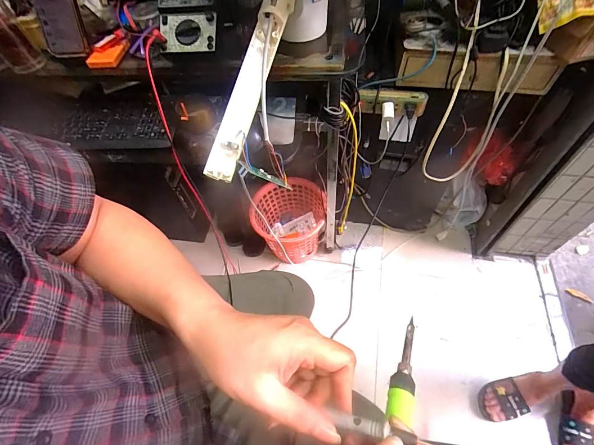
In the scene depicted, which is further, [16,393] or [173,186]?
[173,186]

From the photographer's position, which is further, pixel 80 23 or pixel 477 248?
pixel 477 248

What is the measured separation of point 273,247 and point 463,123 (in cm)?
74.8

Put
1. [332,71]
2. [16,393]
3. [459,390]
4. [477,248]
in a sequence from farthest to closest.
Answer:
[477,248], [459,390], [332,71], [16,393]

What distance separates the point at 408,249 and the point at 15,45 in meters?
1.30

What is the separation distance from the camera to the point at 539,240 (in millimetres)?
1153

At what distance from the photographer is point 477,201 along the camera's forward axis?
4.043 feet

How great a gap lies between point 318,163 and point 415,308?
644 millimetres

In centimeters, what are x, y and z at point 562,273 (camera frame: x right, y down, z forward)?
(114.3, 22.1, 133.9)

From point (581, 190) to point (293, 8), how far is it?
3.117 feet

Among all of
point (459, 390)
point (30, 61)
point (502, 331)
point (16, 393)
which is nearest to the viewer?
point (16, 393)

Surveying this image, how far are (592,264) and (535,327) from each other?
22.78 inches

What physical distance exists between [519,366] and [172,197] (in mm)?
1303

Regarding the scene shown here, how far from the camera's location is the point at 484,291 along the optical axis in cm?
118.5

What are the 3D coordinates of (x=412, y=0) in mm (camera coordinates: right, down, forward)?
(266, -513, 718)

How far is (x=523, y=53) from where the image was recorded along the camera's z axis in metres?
0.66

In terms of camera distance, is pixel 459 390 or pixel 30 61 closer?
pixel 30 61

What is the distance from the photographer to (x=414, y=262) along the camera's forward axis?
125.9 centimetres

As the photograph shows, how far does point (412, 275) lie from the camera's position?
1.23 m

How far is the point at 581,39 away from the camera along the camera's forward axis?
59.8 cm

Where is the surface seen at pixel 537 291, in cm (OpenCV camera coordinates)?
(90.6, 26.1, 117.2)

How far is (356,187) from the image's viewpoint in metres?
1.13

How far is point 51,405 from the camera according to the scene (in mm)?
233
